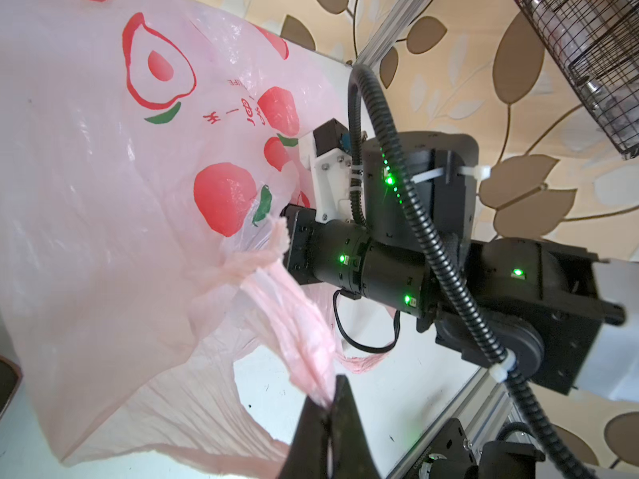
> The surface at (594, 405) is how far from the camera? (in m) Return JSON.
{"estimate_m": 0.437}
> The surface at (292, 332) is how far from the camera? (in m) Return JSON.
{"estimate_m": 0.092}
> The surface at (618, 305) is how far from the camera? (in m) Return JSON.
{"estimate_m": 0.123}
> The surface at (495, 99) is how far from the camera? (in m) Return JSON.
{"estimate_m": 0.504}
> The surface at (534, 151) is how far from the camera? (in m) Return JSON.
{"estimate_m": 0.465}
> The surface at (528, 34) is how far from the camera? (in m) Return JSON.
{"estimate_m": 0.452}
